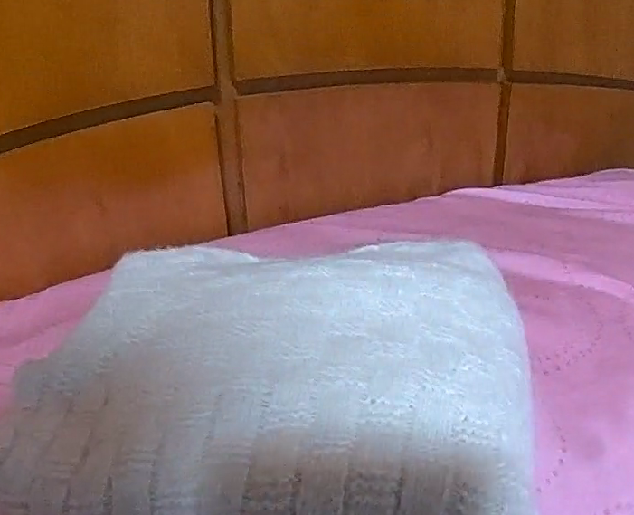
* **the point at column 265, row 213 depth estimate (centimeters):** 63.0
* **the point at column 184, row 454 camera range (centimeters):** 18.1
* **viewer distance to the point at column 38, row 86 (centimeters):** 47.4
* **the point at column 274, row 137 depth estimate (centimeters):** 60.0
